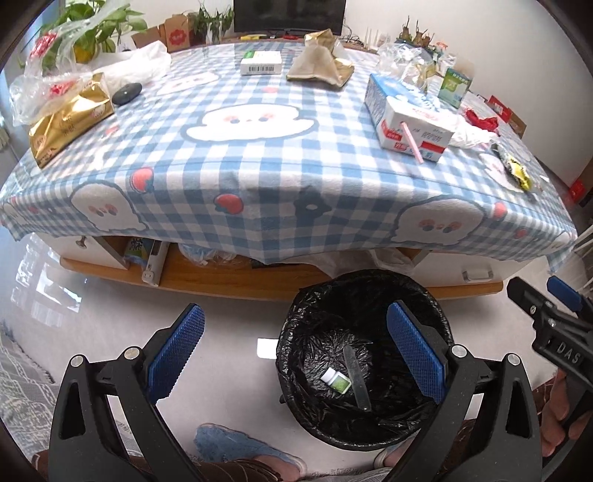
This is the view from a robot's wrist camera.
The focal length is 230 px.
<question>Hey, which is nearer the camera, the checked tablecloth located at (237, 155) or the black-lined trash bin located at (322, 307)?</question>
<answer>checked tablecloth</answer>
<question>Hey, which is nearer the camera, the brown paper bag located at (321, 64) or the shelf located at (222, 274)?</question>
<answer>brown paper bag</answer>
<question>Hey, which is nearer the camera, the white box located at (260, 63) or the milk carton box located at (405, 118)?</question>
<answer>milk carton box</answer>
